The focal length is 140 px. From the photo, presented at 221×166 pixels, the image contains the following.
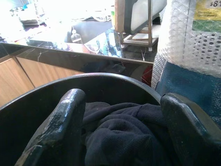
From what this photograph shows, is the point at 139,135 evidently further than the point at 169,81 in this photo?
No

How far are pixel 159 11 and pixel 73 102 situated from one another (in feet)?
1.400

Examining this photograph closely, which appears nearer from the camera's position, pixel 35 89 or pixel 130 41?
pixel 35 89

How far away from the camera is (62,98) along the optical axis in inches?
3.36

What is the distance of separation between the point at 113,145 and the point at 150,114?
0.043m

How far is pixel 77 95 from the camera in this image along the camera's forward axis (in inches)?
3.52

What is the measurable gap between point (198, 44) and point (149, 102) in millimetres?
107

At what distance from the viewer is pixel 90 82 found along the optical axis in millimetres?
251

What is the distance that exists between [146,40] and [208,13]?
11.40 inches

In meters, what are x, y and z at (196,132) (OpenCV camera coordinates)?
(0.038, 0.022, 0.063)

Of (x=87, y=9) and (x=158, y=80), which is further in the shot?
(x=87, y=9)

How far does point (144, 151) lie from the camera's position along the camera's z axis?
0.099m

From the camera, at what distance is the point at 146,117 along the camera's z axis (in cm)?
12.8

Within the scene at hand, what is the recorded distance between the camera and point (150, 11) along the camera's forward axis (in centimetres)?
36.2

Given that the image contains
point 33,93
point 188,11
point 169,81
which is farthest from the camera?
point 169,81

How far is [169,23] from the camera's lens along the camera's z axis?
222 millimetres

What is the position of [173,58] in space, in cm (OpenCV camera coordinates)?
(11.2, -4.3, 25.0)

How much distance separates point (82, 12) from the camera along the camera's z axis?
3.194 feet

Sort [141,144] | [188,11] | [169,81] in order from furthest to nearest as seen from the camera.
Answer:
[169,81]
[188,11]
[141,144]

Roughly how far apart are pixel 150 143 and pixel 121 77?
5.43 inches

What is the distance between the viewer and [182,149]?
0.075 meters

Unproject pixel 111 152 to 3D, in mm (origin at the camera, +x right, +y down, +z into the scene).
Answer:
(0, 52, 104)

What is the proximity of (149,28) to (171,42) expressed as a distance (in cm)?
18.0
